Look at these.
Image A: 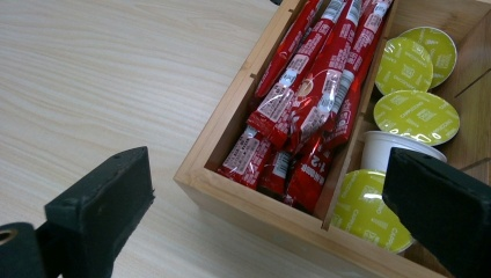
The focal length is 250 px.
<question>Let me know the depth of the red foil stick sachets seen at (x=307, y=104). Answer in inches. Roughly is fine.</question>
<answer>approx. 6 inches</answer>
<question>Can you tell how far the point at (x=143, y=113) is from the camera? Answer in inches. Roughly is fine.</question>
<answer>approx. 9 inches</answer>
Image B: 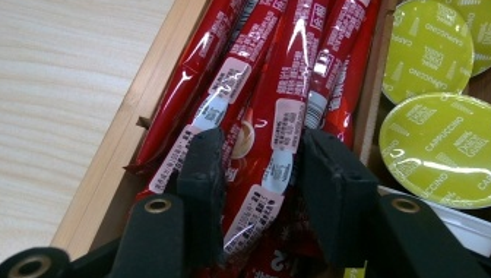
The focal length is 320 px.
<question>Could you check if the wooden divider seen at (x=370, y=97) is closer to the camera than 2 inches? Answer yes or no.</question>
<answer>no</answer>
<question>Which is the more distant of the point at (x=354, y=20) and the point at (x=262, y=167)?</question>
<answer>the point at (x=354, y=20)</answer>
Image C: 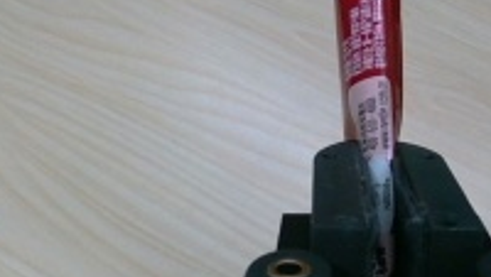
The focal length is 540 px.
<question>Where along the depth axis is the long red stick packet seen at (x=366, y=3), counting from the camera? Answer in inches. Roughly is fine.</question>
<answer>approx. 4 inches</answer>
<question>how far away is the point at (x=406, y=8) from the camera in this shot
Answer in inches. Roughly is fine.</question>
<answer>approx. 14 inches</answer>
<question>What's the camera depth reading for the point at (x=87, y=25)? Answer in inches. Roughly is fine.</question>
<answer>approx. 15 inches</answer>
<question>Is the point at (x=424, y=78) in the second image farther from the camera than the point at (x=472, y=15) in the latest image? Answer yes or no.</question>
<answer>no</answer>
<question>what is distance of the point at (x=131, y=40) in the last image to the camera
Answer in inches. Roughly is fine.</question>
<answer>approx. 14 inches</answer>
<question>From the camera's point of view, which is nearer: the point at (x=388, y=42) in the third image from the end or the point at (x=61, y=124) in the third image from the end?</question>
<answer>the point at (x=388, y=42) in the third image from the end</answer>
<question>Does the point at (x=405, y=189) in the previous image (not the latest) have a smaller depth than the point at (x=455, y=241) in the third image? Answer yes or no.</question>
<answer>no</answer>
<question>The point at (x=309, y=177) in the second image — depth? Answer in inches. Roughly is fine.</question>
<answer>approx. 3 inches</answer>
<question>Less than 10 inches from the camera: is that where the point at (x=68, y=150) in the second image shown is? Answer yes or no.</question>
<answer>yes</answer>
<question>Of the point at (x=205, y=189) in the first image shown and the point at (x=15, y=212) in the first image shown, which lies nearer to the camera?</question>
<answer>the point at (x=205, y=189) in the first image shown</answer>
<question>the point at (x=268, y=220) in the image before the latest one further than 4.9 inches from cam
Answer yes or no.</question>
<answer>no</answer>
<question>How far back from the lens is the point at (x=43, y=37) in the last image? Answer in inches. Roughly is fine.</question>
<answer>approx. 15 inches</answer>
